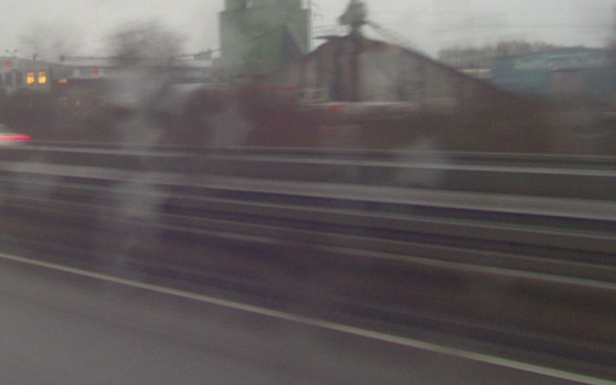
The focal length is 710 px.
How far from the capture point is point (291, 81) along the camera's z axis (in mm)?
31120

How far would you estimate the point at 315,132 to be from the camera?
23.7 metres

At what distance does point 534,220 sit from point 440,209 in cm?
75

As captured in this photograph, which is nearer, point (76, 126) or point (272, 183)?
point (272, 183)

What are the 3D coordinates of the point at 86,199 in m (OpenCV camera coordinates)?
(-2.67, 0.11, 8.33)

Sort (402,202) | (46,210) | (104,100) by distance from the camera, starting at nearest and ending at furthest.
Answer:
1. (402,202)
2. (46,210)
3. (104,100)

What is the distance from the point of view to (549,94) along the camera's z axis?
23.8 metres

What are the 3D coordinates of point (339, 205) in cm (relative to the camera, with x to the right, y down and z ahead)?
(29, 12, 733)

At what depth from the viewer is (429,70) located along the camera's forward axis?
237 feet

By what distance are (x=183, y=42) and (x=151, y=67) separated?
6.85ft

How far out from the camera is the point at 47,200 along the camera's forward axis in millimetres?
8615

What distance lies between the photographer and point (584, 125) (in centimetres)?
2020

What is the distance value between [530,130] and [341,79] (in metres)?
55.0

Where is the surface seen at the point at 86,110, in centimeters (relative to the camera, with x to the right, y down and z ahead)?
(-1263, -444, 3882)

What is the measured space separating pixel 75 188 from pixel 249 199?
2242 millimetres

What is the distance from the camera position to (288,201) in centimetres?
743

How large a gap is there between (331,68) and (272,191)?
67781 mm

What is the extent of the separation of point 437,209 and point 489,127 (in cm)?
1545

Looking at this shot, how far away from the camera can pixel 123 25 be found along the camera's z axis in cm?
3529

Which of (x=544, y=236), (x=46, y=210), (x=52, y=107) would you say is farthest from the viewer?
(x=52, y=107)

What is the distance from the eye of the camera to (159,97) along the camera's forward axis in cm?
3409

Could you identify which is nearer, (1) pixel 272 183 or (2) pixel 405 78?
(1) pixel 272 183
